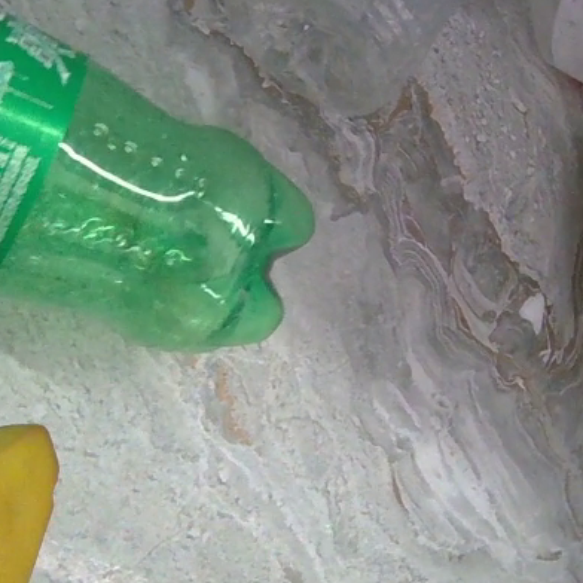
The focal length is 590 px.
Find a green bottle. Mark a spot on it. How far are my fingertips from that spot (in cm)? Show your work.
Where the fingertips would meet: pixel (339, 455), depth ≈ 9.3 cm
Green bottle: pixel (73, 162), depth ≈ 11.4 cm
Ahead = object depth − fingertip depth = 11.4 − 9.3 = 2.1 cm
Right of the fingertips ≈ -5.2 cm
Down from the fingertips ≈ -4.9 cm
Straight-line distance = √(ahead² + right² + down²) = √(2.1² + (-5.2)² + (-4.9)²) = 7.4 cm
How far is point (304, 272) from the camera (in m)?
0.220
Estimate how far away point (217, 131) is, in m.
0.141
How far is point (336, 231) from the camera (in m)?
0.226
